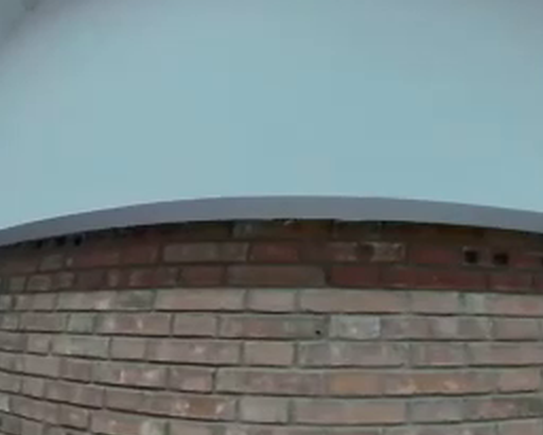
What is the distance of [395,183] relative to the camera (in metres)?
0.60

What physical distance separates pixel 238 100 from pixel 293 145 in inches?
8.37

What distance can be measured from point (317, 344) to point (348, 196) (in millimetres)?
302

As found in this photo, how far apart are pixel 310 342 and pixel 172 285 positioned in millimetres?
363

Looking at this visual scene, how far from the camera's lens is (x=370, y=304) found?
63.2cm

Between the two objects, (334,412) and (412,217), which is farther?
(412,217)

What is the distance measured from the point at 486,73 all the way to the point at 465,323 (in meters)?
0.64

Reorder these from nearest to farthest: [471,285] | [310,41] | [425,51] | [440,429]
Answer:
1. [440,429]
2. [471,285]
3. [425,51]
4. [310,41]

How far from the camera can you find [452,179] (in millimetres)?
570

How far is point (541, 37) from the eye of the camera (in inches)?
29.57

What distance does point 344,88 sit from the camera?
0.76 meters

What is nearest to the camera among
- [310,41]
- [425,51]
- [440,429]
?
[440,429]

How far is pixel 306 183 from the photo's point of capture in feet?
2.14

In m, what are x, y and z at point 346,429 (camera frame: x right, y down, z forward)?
(0.113, 0.400, 0.524)

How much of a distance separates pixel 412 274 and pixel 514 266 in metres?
0.24

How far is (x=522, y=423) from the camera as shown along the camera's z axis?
39.9 cm

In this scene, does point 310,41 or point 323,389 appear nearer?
point 323,389

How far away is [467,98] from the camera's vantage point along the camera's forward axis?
667 millimetres

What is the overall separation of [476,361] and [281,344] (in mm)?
412

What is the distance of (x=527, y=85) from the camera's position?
25.78 inches

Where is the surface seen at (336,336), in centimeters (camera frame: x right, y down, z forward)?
(11.8, 23.6, 62.3)

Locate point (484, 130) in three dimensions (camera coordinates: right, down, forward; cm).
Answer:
(42.7, -22.0, 61.1)

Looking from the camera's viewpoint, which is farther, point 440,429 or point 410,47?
point 410,47
